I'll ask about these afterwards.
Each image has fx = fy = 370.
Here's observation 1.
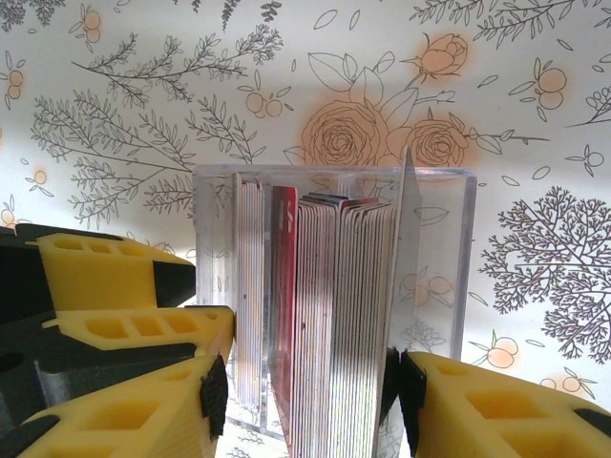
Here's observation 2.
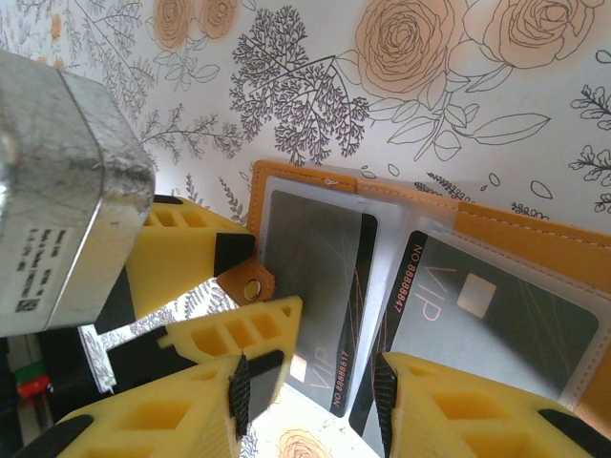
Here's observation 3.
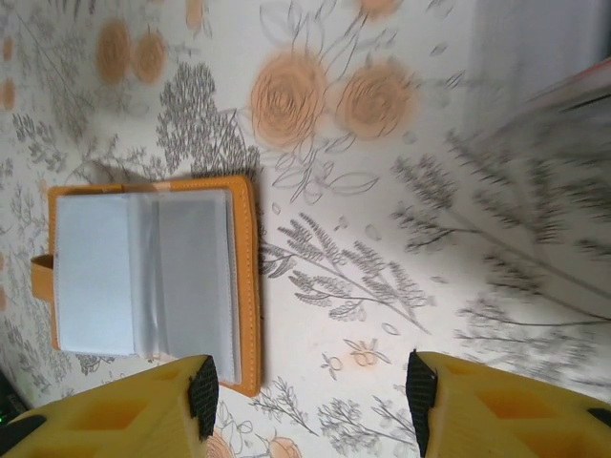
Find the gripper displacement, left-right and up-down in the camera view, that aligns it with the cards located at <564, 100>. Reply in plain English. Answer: You'd go 0.072 meters to the right and 0.060 meters up.
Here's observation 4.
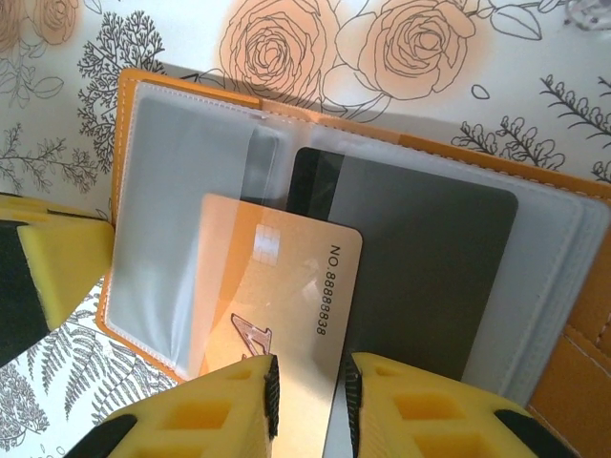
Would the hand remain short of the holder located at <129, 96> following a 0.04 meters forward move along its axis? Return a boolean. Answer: true
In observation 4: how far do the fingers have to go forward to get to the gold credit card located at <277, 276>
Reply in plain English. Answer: 0.020 meters along the approach axis.
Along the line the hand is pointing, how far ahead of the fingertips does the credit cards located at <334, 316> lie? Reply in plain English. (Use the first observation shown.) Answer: Close to 0.010 meters.
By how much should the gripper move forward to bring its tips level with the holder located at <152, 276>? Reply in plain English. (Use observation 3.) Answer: Estimated 0.109 meters.
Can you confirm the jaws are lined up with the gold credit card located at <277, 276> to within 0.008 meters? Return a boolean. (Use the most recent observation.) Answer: false
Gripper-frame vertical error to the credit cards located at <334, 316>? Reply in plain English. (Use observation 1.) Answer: A correction of 0.009 meters up.
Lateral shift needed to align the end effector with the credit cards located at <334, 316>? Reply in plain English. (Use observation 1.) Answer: Looks like 0.006 meters to the right.
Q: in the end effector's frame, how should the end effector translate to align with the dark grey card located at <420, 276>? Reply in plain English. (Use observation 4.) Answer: The move is 0.024 meters to the right and 0.026 meters up.
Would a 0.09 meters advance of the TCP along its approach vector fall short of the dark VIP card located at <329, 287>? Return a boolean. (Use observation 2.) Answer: false
